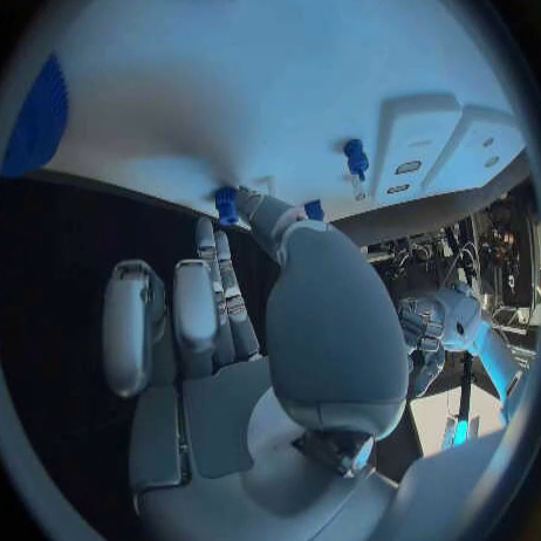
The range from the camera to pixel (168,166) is 8.0 cm.
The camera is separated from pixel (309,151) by 9.2 cm.
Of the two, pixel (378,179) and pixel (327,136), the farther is pixel (378,179).
